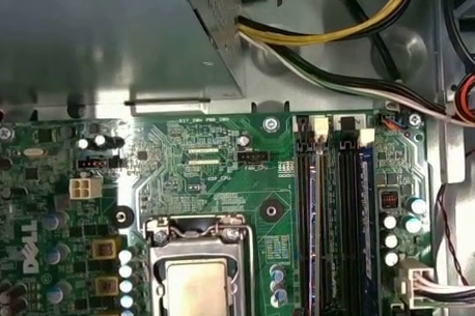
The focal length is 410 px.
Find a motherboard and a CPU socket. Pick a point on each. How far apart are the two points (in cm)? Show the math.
Motherboard: pixel (136, 248), depth ~ 20.4 cm
CPU socket: pixel (195, 253), depth ~ 20.2 cm
Difference across the image ~ 3.0 cm
Depth difference = 20.4 - 20.2 = 0.2 cm
Total distance = sqrt(difference across the image**2 + depth difference**2) = sqrt(3.0**2 + 0.2**2) = 3.0 cm
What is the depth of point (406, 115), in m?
0.205
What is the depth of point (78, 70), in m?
0.146
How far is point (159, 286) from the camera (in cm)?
20.0
